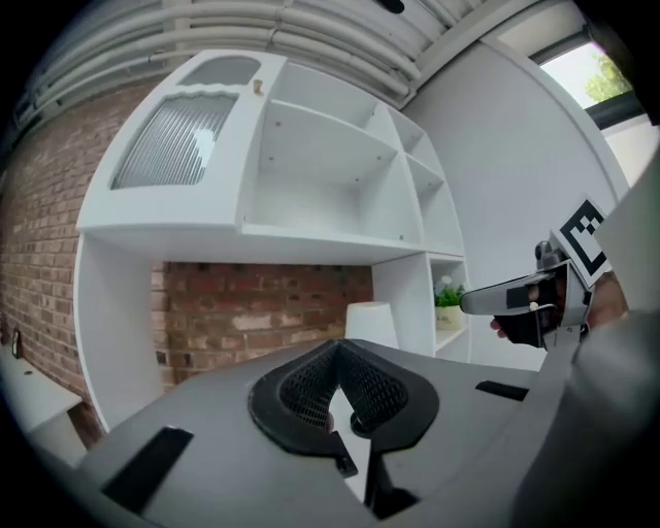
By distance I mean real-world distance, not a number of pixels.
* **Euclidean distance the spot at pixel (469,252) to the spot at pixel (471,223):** 166 millimetres
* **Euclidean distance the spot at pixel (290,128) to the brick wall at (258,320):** 547 millimetres
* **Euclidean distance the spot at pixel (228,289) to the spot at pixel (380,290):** 485 millimetres
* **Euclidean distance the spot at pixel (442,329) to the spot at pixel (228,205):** 640 millimetres
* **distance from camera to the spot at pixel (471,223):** 704 millimetres
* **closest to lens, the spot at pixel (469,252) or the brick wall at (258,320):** The brick wall at (258,320)
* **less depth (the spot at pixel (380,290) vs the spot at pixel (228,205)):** The spot at pixel (228,205)
